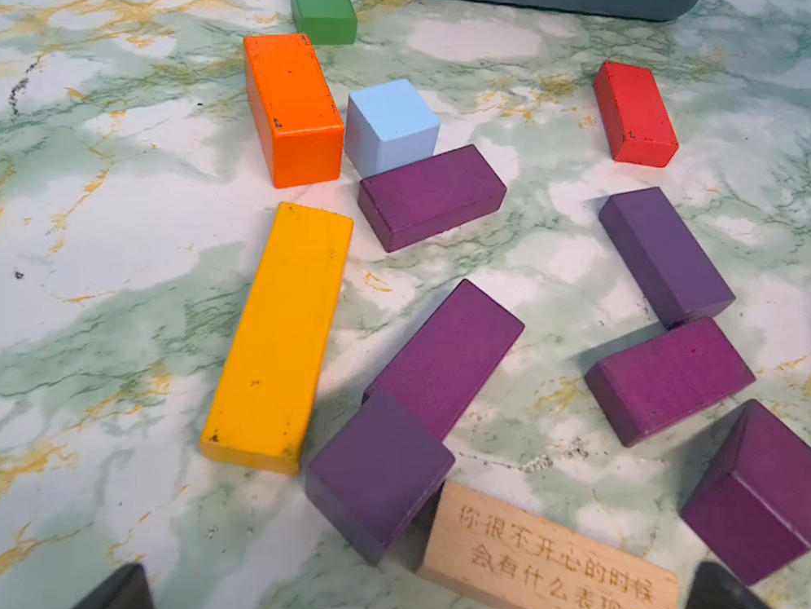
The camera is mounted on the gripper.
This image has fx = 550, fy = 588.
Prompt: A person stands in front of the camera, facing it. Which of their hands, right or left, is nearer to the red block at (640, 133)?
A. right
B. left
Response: B.

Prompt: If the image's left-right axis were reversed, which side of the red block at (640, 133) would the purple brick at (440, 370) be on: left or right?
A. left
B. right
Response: B.

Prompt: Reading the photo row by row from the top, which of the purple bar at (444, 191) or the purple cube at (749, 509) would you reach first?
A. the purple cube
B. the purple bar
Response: B.

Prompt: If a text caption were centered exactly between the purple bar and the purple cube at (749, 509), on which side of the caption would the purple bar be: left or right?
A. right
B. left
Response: B.

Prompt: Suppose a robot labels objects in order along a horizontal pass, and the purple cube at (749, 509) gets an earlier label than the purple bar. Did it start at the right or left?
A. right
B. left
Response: A.

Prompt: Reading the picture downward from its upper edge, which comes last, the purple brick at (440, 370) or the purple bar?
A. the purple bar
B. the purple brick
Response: B.

